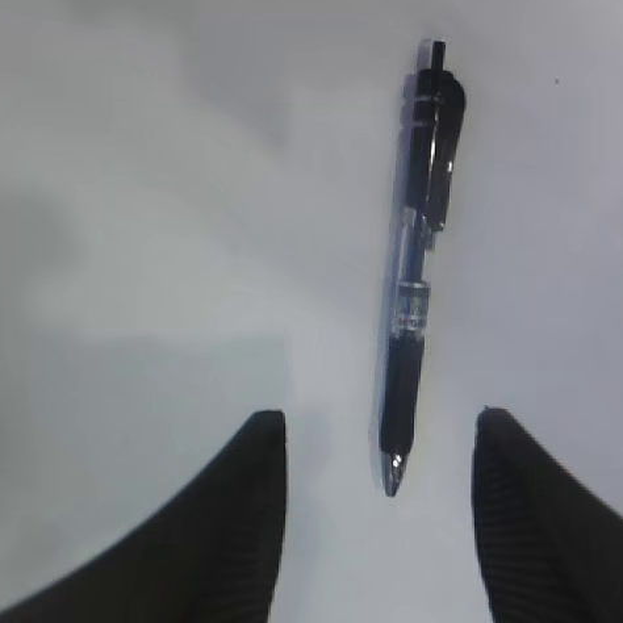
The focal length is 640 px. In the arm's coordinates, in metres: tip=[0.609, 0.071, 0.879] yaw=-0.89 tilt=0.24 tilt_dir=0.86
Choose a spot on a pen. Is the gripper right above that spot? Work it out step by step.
Pen: at (439, 96)
Spot straight below the gripper: (389, 348)
Offset right in the picture ~ 0.014 m
Offset up in the picture ~ 0.080 m
Picture right, in the arm's axes = (cos(yaw), sin(yaw)) = (cos(-0.89), sin(-0.89)) = (0.629, -0.777)
Picture up, in the arm's axes = (-sin(yaw), cos(yaw)) = (0.777, 0.629)
Move = offset right * picture right + offset up * picture up = 0.014 * (0.629, -0.777) + 0.080 * (0.777, 0.629) = (0.071, 0.039) m
New position = tip + move = (0.609, 0.071) + (0.071, 0.039) = (0.680, 0.110) m
Distance to move = sqrt(0.071**2 + 0.039**2) = 0.081 m
Lined up (within 0.02 m)? 0.081 >= 0.02, so no
